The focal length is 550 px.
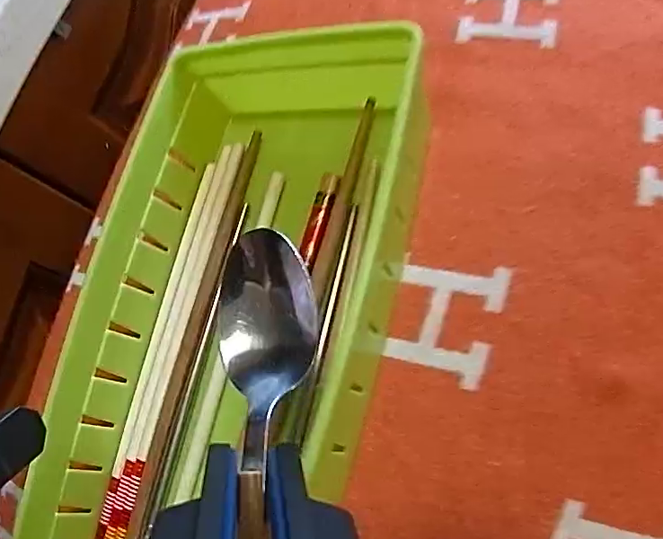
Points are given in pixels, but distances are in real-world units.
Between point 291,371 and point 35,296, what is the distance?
0.270 m

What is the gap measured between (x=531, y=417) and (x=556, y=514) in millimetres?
34

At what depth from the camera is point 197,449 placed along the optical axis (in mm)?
210

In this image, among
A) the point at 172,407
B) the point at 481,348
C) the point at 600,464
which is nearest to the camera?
the point at 600,464

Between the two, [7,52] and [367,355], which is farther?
[7,52]

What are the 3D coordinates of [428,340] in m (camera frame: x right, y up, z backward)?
(0.035, -0.025, -0.194)

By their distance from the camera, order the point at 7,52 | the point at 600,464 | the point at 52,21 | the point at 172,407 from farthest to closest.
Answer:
1. the point at 52,21
2. the point at 7,52
3. the point at 172,407
4. the point at 600,464

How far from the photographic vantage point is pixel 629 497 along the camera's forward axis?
5.84 inches

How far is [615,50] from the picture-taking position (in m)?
0.202

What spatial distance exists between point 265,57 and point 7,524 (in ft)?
0.892

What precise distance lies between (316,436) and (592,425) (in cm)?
9.2

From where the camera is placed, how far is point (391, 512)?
0.176 m

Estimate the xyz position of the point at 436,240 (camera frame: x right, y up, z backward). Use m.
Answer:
(0.040, 0.011, -0.206)

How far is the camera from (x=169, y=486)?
207mm

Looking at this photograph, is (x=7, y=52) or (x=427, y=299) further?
(x=7, y=52)

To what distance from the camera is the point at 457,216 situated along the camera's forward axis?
8.13 inches

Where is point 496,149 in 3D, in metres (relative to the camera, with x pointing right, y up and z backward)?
(0.066, 0.048, -0.209)

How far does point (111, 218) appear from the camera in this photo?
21.2 centimetres

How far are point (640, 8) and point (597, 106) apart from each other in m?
0.065

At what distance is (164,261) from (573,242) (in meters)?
0.171

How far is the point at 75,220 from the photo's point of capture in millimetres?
347

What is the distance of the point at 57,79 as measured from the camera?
0.312m

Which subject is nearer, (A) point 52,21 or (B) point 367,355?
(B) point 367,355
